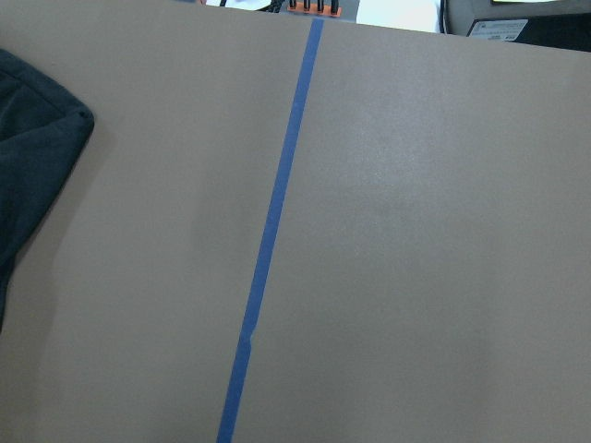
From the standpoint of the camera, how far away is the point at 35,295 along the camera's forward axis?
314 mm

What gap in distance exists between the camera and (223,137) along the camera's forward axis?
0.34 m

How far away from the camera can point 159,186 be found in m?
0.33

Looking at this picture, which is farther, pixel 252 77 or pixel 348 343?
pixel 252 77

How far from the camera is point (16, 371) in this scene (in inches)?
11.76

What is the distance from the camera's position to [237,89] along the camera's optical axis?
354 mm

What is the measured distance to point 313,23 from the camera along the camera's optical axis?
14.49 inches

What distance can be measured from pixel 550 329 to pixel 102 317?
1.031 ft

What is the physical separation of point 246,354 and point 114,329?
0.316ft

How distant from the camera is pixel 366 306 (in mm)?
302

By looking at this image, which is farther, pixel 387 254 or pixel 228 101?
pixel 228 101

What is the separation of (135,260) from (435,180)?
0.23 meters

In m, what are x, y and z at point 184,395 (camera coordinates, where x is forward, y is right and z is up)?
(0.290, -0.076, -0.119)

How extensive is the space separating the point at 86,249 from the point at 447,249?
10.59 inches

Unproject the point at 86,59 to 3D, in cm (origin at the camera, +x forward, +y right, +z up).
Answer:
(36.9, -18.2, 13.9)

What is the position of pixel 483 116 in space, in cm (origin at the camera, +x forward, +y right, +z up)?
(33.8, 14.8, 8.2)

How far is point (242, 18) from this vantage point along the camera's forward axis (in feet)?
1.22

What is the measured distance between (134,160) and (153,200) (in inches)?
1.56

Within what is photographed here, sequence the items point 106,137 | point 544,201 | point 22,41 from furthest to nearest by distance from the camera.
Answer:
point 22,41 → point 106,137 → point 544,201

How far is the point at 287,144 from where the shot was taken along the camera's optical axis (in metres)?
0.34

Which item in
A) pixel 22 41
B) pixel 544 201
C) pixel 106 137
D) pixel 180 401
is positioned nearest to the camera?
pixel 180 401

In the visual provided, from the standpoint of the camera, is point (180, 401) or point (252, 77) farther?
point (252, 77)

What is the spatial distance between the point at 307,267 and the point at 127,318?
0.440 feet
